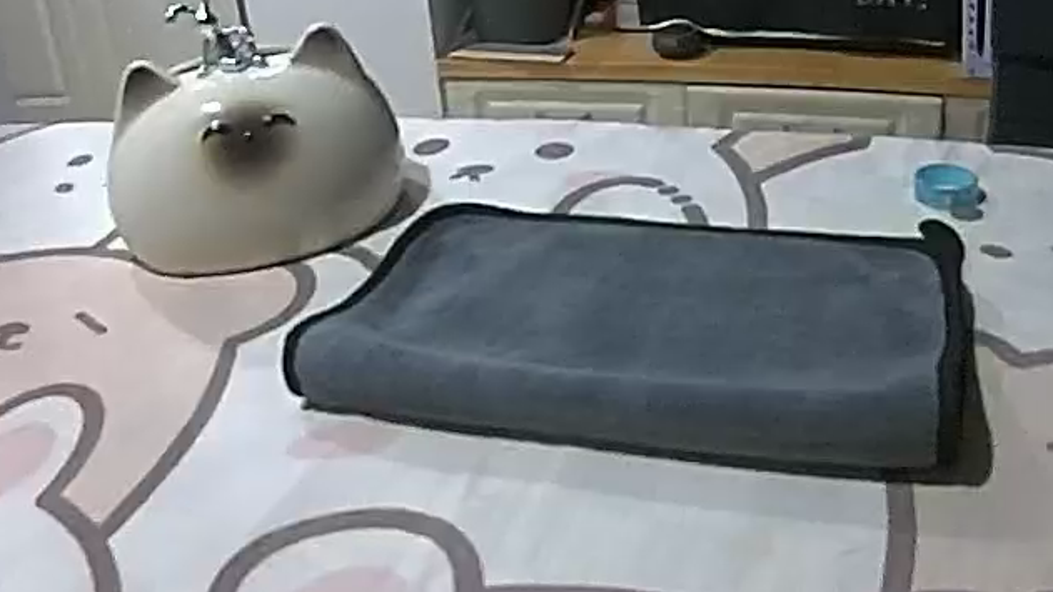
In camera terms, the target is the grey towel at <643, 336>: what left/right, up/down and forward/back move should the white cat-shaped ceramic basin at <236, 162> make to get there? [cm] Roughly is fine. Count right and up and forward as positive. [+22, -10, -8]
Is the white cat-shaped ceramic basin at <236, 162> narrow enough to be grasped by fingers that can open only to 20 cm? yes
